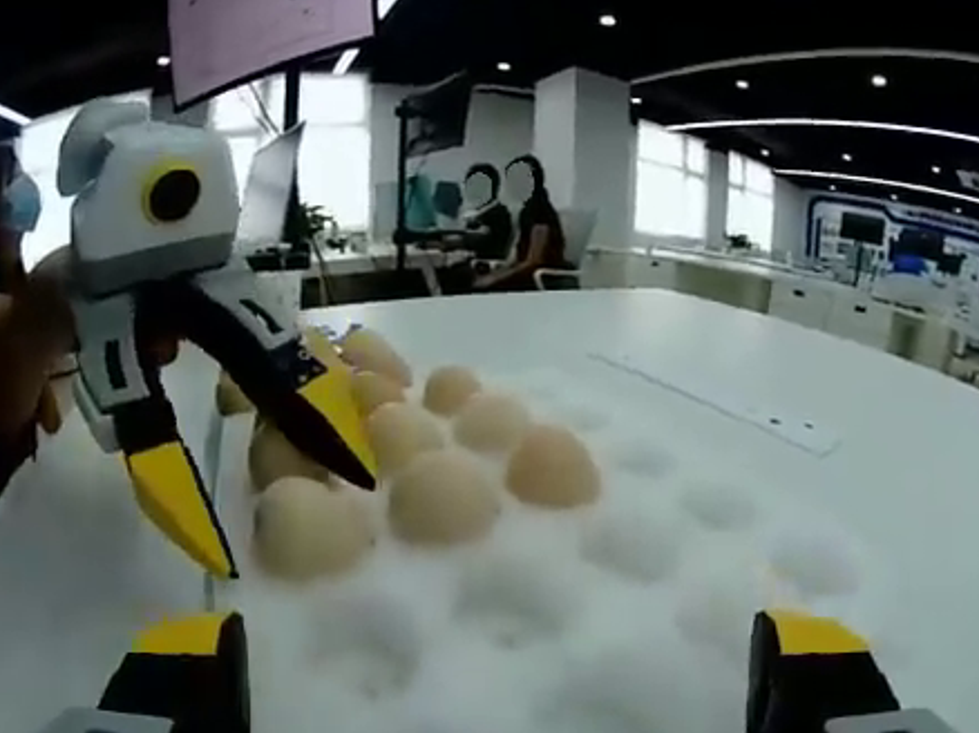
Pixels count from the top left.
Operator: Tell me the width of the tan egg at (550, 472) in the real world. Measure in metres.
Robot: It measures about 0.039 metres.
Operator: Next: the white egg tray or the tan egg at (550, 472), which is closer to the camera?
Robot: It looks like the white egg tray is nearer.
